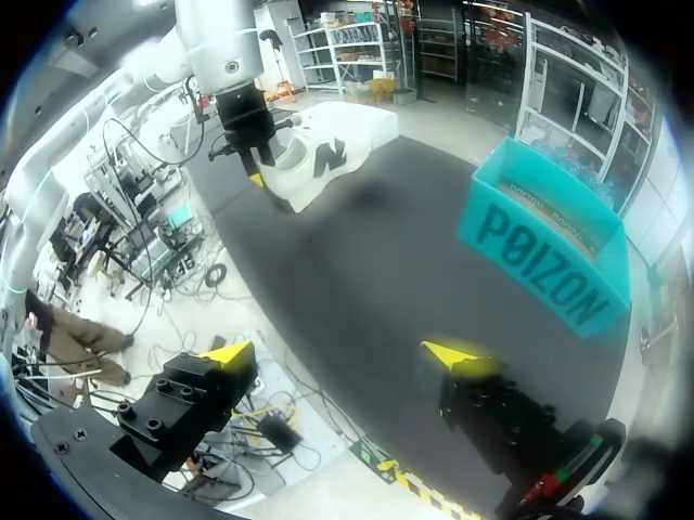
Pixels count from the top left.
Q1. How far is the spot at pixel (358, 99) from the shoe at (320, 152) (meters)?
A1. 3.047 metres.

Q2. What's the z-distance of the shoe at (320, 152) from the camera (meters)?
A2. 0.391 metres.

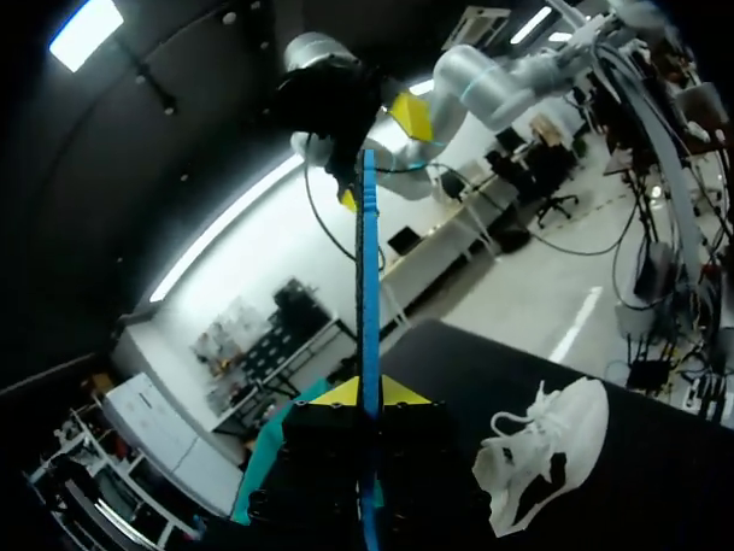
Q3. How far is the spot at pixel (332, 363) from the spot at pixel (534, 356) (meters)?
A3. 3.055 metres.

Q4. What's the z-distance of the spot at pixel (332, 263) from the camera (meters)?
A4. 3.161 metres.

